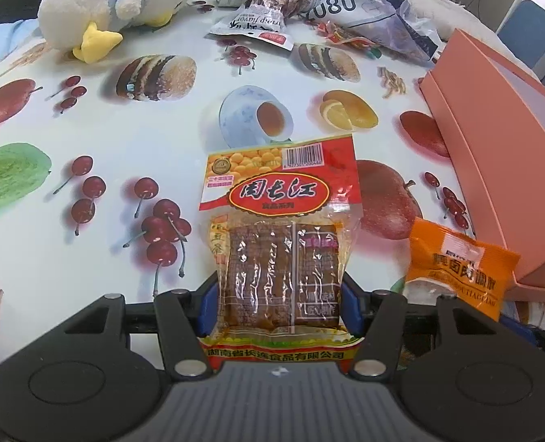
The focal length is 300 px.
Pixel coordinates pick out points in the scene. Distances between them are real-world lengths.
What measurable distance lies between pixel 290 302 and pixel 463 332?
0.073 meters

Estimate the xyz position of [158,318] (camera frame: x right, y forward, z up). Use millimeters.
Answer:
(-33, 81, -29)

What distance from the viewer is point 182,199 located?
7.86 inches

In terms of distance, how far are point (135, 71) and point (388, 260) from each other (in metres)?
0.304

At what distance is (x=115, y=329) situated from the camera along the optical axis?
73 mm

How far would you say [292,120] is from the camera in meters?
0.274

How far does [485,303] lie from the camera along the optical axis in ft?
0.500

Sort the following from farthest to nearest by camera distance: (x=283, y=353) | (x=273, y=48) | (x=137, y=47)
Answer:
(x=273, y=48) > (x=137, y=47) > (x=283, y=353)

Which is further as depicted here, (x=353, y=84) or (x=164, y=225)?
(x=353, y=84)

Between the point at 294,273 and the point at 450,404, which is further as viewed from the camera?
the point at 294,273

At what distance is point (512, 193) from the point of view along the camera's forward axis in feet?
0.662

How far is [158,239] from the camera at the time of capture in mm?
179

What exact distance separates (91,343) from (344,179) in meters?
0.137

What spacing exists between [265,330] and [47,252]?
143 mm

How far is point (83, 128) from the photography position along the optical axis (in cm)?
21.5

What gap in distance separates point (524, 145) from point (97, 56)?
1.386 ft

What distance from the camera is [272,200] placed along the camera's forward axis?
0.510 ft

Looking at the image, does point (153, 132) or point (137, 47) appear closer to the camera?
point (153, 132)

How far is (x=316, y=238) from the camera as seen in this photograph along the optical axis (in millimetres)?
139

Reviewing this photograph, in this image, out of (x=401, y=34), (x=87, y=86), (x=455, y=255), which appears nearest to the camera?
(x=455, y=255)

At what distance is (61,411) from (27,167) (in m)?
0.221

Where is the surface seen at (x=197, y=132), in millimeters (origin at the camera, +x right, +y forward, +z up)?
(-63, 240, 73)

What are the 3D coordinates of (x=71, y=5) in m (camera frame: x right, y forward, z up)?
(-0.208, 0.197, 0.215)
